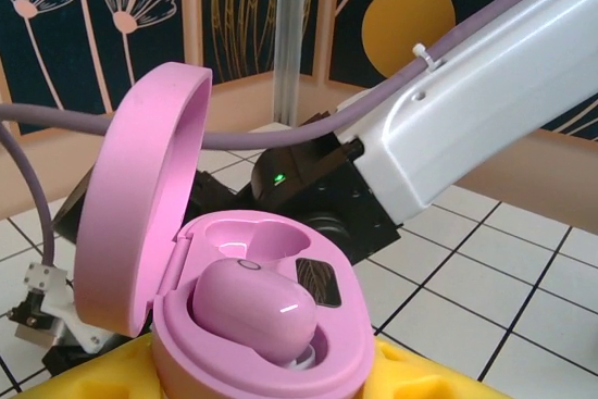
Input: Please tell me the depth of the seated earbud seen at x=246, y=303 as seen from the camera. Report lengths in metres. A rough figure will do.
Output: 0.07
